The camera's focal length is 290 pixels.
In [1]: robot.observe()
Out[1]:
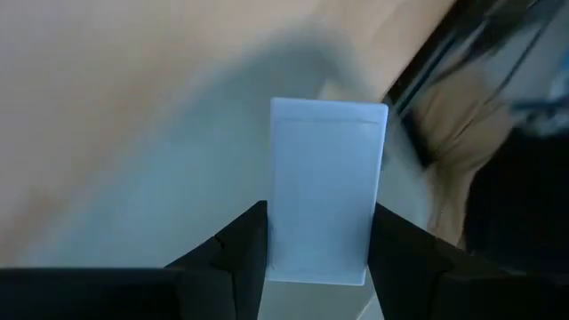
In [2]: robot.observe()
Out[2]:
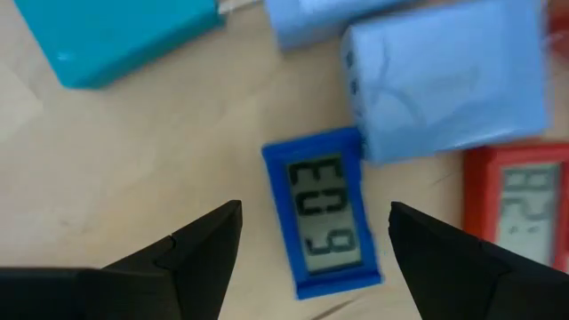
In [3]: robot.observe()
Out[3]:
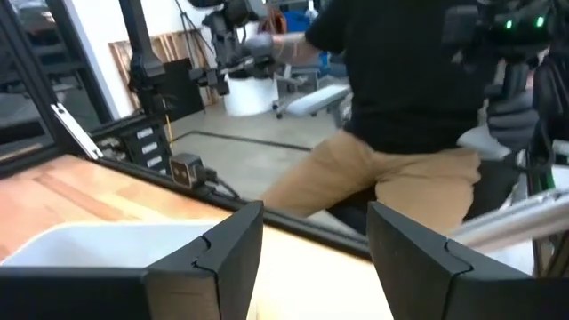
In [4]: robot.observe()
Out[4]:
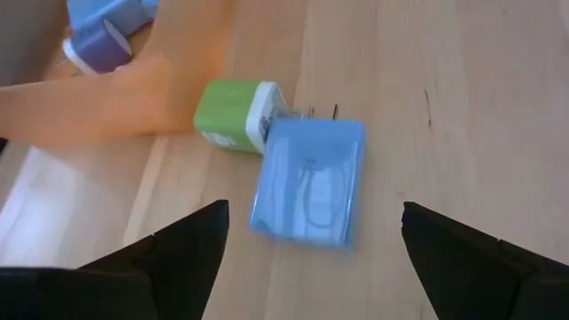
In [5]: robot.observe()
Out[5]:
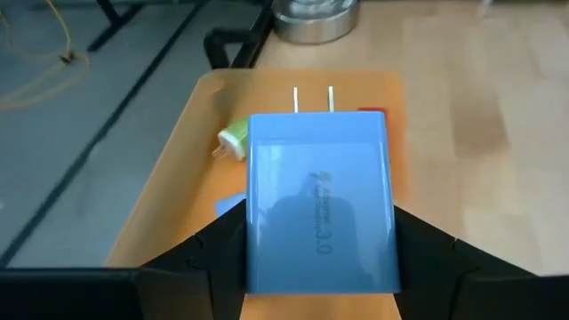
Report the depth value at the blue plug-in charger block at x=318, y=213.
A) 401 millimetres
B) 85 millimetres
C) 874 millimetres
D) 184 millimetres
B) 85 millimetres
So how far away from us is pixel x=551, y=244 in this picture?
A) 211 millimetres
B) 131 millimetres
A) 211 millimetres
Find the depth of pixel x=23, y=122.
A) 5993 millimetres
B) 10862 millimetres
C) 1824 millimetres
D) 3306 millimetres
C) 1824 millimetres
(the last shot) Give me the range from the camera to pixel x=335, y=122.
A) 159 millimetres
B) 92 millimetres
B) 92 millimetres
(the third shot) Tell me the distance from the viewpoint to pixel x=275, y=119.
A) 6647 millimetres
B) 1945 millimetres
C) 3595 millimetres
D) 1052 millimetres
C) 3595 millimetres
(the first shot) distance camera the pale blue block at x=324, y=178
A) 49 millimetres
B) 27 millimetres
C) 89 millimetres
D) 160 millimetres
C) 89 millimetres
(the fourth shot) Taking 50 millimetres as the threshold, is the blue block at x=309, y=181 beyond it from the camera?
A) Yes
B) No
A) Yes
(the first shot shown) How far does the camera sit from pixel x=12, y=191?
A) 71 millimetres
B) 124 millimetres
B) 124 millimetres
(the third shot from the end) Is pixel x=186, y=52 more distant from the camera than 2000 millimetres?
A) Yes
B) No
A) Yes
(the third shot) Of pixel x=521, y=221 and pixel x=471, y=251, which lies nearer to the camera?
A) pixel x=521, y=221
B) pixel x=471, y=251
B) pixel x=471, y=251
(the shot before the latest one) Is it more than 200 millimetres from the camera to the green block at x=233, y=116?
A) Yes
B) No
B) No
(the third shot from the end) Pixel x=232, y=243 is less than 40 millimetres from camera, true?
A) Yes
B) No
B) No
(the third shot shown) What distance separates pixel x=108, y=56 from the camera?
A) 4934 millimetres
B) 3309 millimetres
B) 3309 millimetres
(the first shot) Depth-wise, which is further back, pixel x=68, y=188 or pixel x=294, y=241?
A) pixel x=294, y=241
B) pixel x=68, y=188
B) pixel x=68, y=188
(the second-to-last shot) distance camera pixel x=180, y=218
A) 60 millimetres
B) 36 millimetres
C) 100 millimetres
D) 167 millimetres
D) 167 millimetres
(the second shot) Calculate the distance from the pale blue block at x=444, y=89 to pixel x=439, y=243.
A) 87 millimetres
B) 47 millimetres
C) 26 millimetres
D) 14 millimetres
B) 47 millimetres
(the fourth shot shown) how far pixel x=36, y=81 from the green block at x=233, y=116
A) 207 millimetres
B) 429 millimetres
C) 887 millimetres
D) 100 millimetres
A) 207 millimetres
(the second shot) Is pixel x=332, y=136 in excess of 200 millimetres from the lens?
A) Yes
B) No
B) No
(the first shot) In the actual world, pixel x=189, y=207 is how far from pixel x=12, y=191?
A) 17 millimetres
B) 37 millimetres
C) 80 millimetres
C) 80 millimetres
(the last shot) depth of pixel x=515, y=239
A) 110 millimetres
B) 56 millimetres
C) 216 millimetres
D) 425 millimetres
C) 216 millimetres
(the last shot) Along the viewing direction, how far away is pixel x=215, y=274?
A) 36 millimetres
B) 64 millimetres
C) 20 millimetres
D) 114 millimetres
B) 64 millimetres
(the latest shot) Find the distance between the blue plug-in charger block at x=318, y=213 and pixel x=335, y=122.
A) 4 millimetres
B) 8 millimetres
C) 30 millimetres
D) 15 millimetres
C) 30 millimetres
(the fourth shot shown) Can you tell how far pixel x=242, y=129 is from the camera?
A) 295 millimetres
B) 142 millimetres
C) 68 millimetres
B) 142 millimetres
